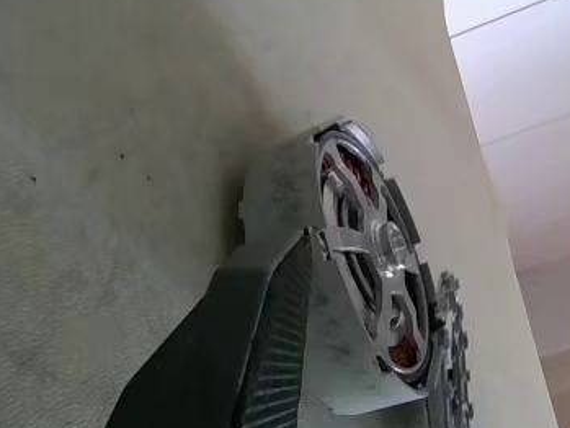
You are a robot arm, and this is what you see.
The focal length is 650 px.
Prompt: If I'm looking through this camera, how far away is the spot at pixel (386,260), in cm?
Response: 21.3 cm

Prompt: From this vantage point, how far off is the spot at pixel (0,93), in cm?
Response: 13.1 cm

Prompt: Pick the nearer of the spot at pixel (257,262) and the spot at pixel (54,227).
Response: The spot at pixel (257,262)

